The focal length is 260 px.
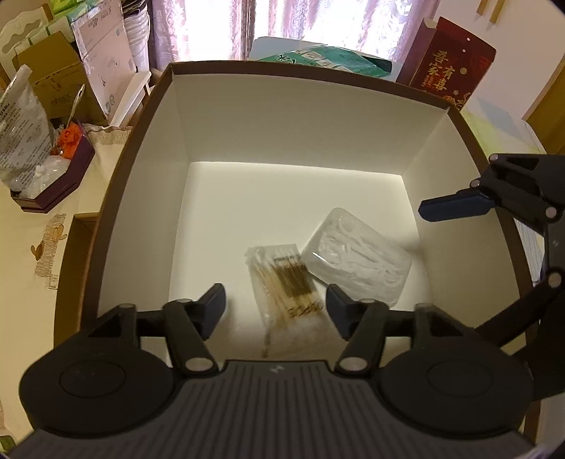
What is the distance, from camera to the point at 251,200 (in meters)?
0.243

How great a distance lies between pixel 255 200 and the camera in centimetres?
24.4

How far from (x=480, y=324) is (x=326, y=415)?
18.4 centimetres

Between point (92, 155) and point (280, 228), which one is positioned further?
point (92, 155)

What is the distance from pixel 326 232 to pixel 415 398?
169mm

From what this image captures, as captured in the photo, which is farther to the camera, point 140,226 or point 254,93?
point 254,93

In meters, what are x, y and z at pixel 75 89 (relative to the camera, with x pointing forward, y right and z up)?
(0.548, -0.608, 0.407)

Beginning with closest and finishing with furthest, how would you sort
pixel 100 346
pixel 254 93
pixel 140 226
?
pixel 100 346, pixel 140 226, pixel 254 93

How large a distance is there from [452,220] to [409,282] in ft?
0.234

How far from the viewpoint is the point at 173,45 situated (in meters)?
1.118

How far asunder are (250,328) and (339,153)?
0.598 ft

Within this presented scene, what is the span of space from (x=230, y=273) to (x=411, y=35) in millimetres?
1492

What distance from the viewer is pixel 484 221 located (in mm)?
151

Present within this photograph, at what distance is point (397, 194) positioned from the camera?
265mm

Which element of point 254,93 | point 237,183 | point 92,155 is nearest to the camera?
point 254,93

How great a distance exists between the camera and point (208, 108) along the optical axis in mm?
195

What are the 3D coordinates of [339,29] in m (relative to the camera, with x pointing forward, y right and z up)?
(1.063, 0.337, 1.009)

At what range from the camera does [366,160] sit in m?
0.258

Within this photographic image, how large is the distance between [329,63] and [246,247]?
0.291m

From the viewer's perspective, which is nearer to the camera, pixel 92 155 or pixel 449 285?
pixel 449 285

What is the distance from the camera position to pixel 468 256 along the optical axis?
6.64 inches

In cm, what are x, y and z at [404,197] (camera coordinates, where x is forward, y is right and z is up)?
(26.4, 14.4, 2.8)

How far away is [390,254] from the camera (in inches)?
8.08
